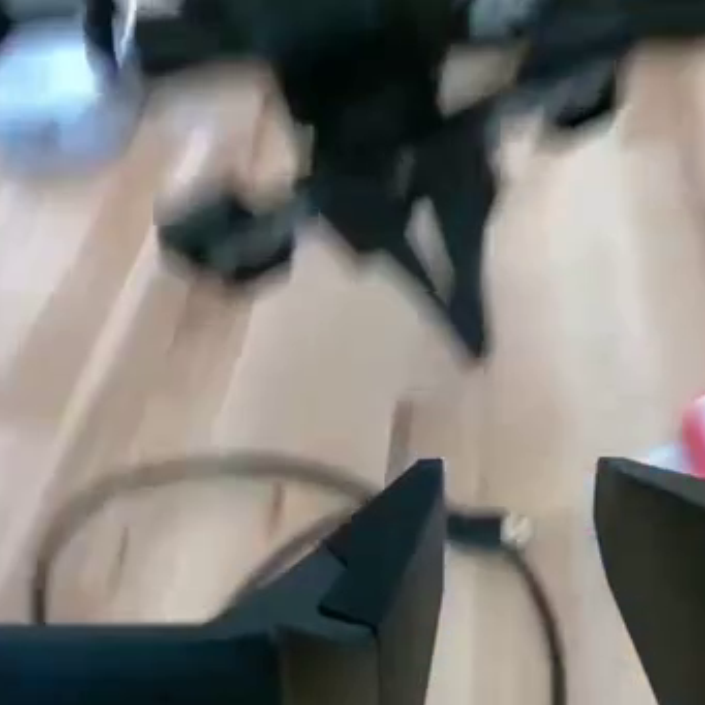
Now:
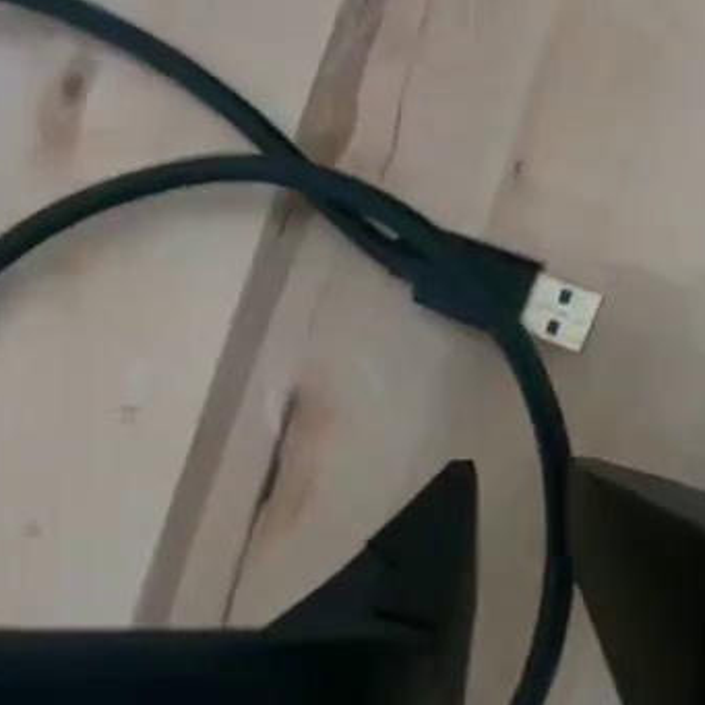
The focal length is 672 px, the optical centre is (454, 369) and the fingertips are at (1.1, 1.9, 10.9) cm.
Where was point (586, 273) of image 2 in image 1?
[528, 512]
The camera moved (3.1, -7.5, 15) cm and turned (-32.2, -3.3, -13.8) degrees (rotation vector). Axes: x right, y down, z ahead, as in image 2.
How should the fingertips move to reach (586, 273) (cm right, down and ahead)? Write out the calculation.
Match in image 1: (528, 512)
Lens distortion: small
Without the rotation = (528, 512) rotated by (32.2, 3.3, 13.8) degrees = (581, 145)
Parallax in y = 145 - 273 = -128 px
Pixels from centre = 145 - 369 = -224 px
Depth = (focal length × move down - pixels from centre × move ahead) / parallax = (672 × (-7.5) - (-224) × 15) / (-128) = (-5040 - (-3360)) / (-128) = -1680 / (-128) = 13.1 cm
Right of the camera = (x - centre x) × depth / focal length = (586 - 454) × 13.1 / 672 = 2.6 cm
Down from the camera = (y - centre y) × depth / focal length = (273 - 369) × 13.1 / 672 = -1.9 cm
Offset = (right, down, depth) - fingertips = (2.6, -1.9, 13.1) - (1.1, 1.9, 10.9) = (1.5, -3.8, 2.2) cm
Is that point where the fingertips would close? no
